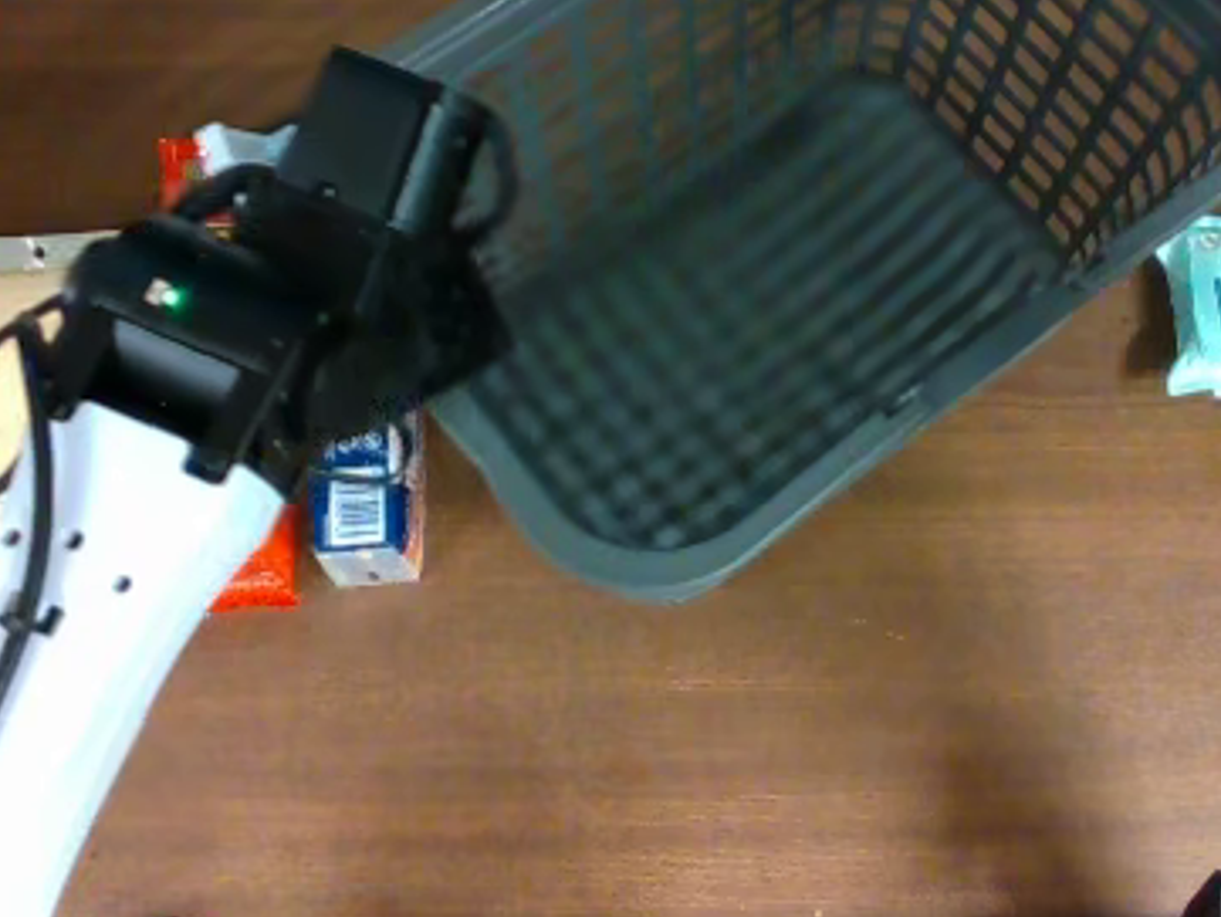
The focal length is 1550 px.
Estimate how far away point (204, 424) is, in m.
0.424
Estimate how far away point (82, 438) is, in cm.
42.4
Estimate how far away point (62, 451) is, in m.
0.424
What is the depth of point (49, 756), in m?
0.401
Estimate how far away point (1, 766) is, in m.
0.398
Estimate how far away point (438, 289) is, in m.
0.614
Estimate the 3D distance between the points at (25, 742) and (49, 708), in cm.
1.0
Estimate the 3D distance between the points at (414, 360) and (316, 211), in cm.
9.2
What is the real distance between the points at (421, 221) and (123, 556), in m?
0.155
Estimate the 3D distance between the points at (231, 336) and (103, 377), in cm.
3.7
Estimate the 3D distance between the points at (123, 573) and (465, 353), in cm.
22.1
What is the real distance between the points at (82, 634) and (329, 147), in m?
0.169
